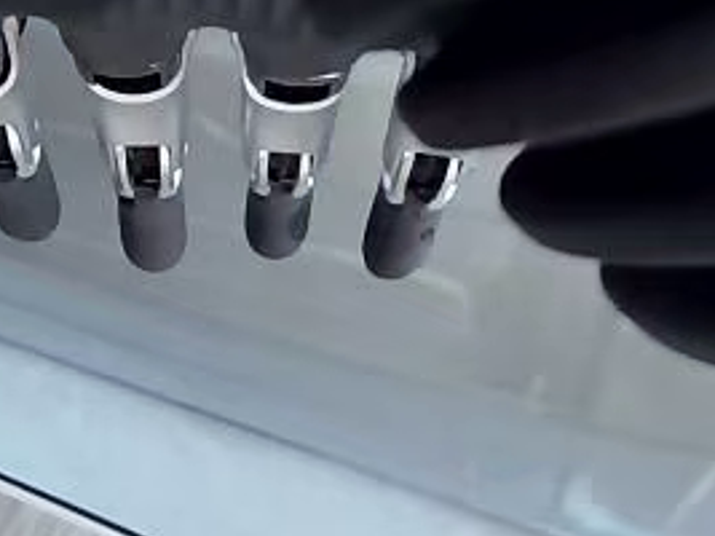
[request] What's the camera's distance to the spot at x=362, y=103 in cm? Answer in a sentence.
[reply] The distance between the camera and the spot at x=362, y=103 comes out to 29.1cm.
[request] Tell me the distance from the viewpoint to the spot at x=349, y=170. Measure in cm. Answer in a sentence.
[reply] The z-distance from the camera to the spot at x=349, y=170 is 33.5cm.
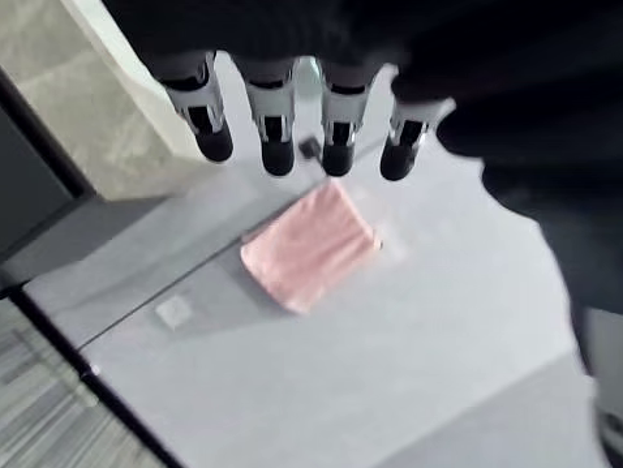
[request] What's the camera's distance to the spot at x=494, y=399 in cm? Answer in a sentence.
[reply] The distance between the camera and the spot at x=494, y=399 comes out to 122.7cm.
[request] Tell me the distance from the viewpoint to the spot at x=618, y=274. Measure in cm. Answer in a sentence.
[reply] The z-distance from the camera to the spot at x=618, y=274 is 12.0cm.
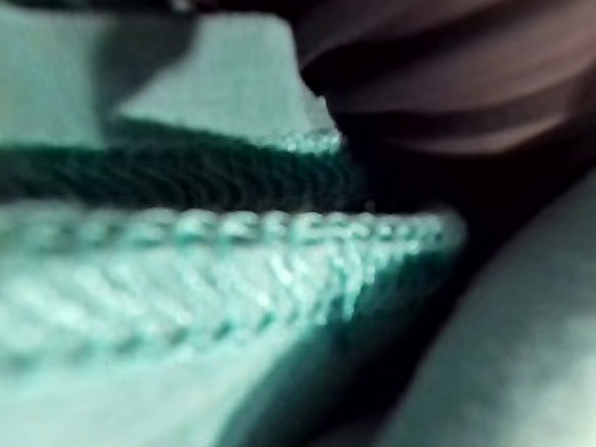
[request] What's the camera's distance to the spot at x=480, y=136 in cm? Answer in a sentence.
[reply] The distance between the camera and the spot at x=480, y=136 comes out to 6.4cm.
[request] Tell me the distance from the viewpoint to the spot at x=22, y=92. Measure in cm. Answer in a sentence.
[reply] The z-distance from the camera to the spot at x=22, y=92 is 8.0cm.
